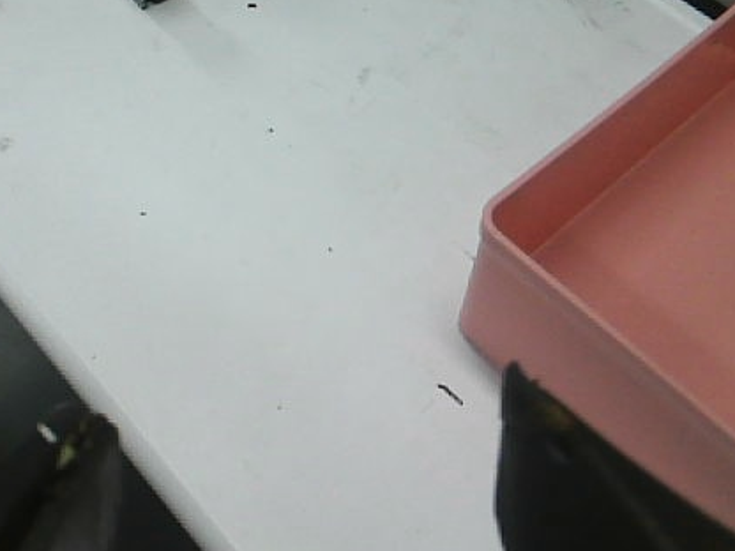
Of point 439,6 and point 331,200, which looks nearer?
point 331,200

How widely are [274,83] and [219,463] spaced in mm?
243

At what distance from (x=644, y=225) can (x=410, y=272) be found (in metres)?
0.138

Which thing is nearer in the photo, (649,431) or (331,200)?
(649,431)

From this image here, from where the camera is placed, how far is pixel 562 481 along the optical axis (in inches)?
3.68

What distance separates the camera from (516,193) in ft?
1.303

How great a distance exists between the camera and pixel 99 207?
0.474 m

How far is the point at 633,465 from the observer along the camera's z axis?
0.095 meters

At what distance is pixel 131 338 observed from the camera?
439 mm

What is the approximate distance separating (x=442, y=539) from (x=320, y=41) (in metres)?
0.318

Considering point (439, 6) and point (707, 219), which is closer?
point (707, 219)

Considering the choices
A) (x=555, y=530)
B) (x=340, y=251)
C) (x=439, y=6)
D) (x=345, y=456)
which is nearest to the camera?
(x=555, y=530)

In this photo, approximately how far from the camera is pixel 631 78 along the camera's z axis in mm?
577

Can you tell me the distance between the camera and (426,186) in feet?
1.688

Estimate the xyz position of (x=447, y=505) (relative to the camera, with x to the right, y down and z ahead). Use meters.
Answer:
(0.037, 0.108, 0.422)

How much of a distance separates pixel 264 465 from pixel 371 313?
0.100 m

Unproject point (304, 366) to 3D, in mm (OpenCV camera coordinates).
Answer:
(-32, 46, 446)

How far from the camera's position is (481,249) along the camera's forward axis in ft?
1.302

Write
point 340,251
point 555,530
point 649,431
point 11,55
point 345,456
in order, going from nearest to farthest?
point 555,530
point 649,431
point 345,456
point 340,251
point 11,55

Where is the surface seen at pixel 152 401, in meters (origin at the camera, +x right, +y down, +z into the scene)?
(-0.105, 0.062, 0.425)

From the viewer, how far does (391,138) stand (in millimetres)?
529

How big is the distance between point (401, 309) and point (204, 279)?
10.7 centimetres

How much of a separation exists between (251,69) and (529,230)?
20.6 centimetres
